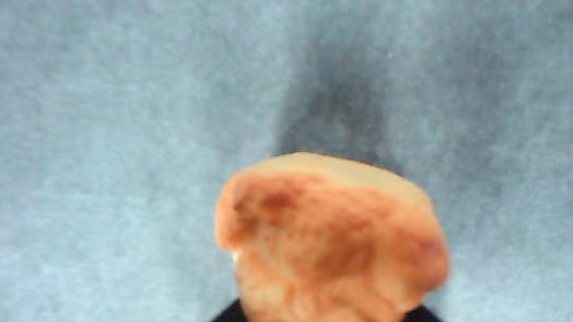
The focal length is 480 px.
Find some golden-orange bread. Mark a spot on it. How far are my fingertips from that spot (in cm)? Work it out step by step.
Where the fingertips would meet: at (326, 297), depth ≈ 12.3 cm
Golden-orange bread: at (336, 242), depth ≈ 8.7 cm
Ahead = object depth - fingertip depth = 8.7 - 12.3 = -3.6 cm
Right of the fingertips ≈ 0.2 cm
Down from the fingertips ≈ -1.9 cm
Straight-line distance = √(ahead² + right² + down²) = √((-3.6)² + 0.2² + (-1.9)²) = 4.1 cm
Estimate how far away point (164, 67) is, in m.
0.134
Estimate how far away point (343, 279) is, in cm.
8.7
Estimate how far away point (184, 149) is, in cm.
13.9
